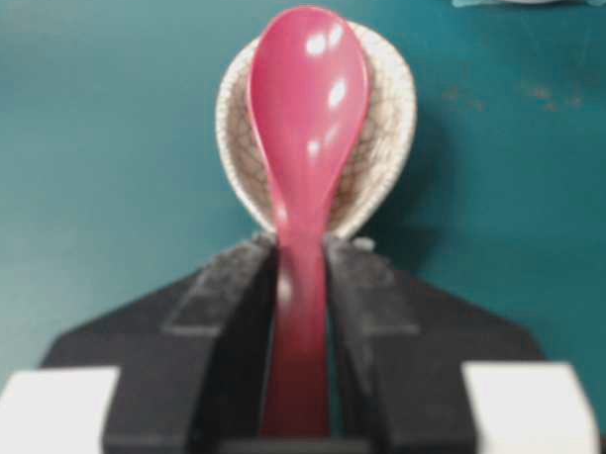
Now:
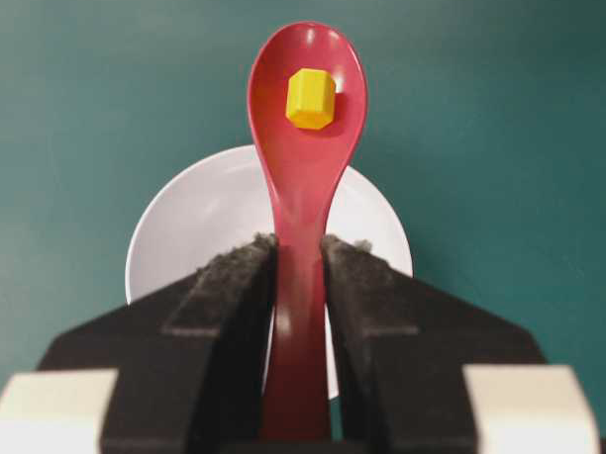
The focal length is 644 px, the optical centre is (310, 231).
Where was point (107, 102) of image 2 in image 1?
out of view
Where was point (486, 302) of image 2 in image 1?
out of view
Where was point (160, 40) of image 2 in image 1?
out of view
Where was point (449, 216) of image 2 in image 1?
out of view
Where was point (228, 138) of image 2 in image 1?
out of view
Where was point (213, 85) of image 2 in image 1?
out of view
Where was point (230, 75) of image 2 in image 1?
out of view
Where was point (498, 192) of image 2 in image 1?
out of view
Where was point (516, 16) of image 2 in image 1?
out of view
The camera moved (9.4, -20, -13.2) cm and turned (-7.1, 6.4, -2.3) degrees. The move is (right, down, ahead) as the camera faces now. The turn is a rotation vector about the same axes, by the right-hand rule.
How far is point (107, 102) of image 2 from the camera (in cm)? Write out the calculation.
Match in image 1: out of view, so can't triangulate
Estimated depth: about 45.6 cm
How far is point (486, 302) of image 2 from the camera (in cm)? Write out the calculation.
Match in image 1: out of view, so can't triangulate
Estimated depth: about 41.3 cm
